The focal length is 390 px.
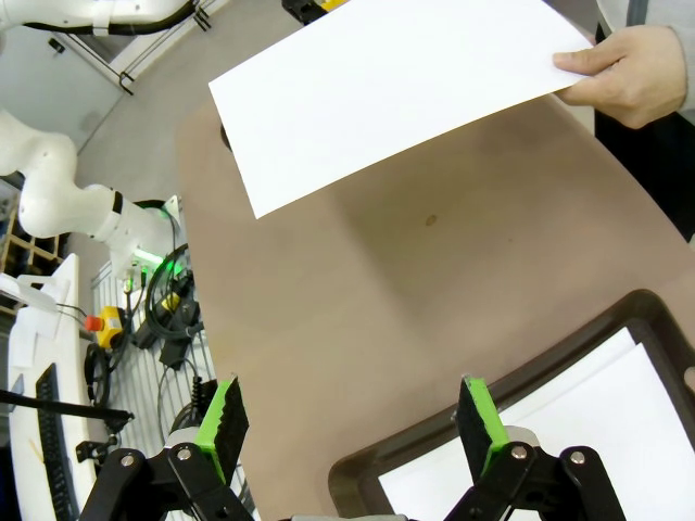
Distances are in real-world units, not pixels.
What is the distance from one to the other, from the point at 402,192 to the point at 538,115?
0.700 ft

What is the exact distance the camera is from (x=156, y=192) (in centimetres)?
240.0

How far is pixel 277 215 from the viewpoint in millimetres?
568

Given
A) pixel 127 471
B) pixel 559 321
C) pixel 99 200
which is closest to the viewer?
pixel 127 471

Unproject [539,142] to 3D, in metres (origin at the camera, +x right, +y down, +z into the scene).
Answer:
(0.236, -0.162, 0.432)

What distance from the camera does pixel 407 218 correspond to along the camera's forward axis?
1.556ft

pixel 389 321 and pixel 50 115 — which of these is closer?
pixel 389 321

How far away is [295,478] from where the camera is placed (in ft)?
1.358

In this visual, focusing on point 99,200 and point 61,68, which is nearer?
point 99,200

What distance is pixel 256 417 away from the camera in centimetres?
46.5

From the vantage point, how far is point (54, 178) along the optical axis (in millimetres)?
566

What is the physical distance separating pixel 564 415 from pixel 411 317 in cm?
19.6

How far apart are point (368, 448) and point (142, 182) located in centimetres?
280.1

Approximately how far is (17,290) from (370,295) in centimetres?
81.8

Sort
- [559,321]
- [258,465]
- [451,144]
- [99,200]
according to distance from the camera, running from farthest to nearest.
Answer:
1. [99,200]
2. [451,144]
3. [258,465]
4. [559,321]

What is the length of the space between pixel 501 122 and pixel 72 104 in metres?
4.639

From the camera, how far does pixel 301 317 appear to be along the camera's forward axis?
48.8 centimetres

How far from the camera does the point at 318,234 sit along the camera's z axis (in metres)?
0.523

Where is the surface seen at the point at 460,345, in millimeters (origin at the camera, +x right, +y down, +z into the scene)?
(116, 77, 394)

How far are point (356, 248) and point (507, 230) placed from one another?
18.6 centimetres

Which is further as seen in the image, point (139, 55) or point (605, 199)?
point (139, 55)

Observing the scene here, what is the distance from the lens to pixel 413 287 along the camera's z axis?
17.32 inches

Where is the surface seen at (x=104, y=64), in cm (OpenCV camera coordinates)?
(-272.0, -230.0, 328.4)
